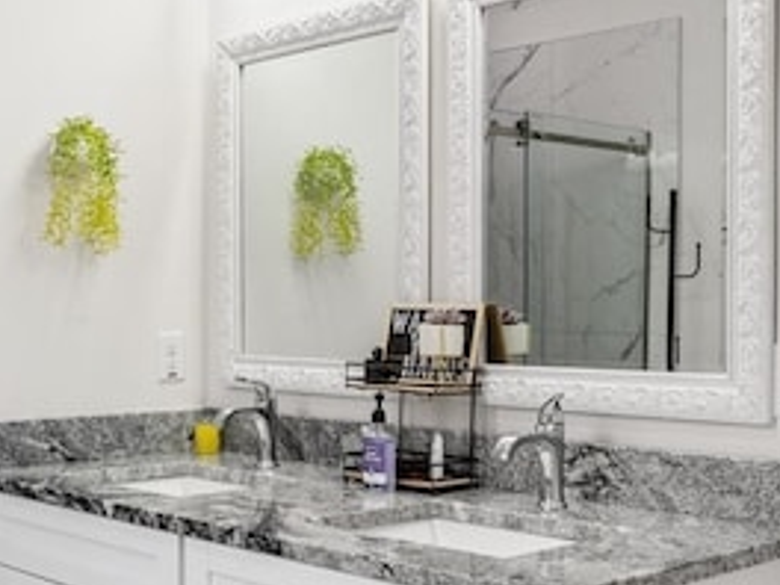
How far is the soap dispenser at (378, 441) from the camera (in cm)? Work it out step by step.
Endpoints: (378, 390), (378, 490)
True size ≈ 18.8 cm
Apparent size = 490 - 390 = 100 px
Focal length ≈ 1320 px
Distance from the camera = focal length × true size / apparent size = 1320 × 18.8 / 100 = 248.2 cm
